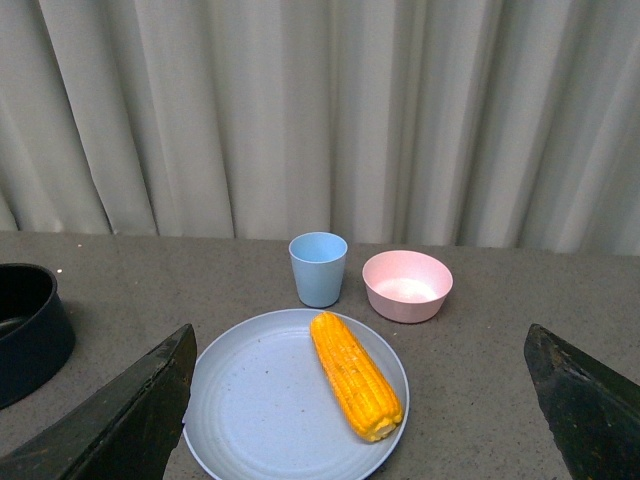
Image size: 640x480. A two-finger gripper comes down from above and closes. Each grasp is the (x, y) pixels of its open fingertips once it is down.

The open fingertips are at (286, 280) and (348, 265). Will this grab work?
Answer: Yes

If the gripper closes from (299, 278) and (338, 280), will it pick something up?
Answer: No

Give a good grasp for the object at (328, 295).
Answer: [[284, 278], [352, 276]]

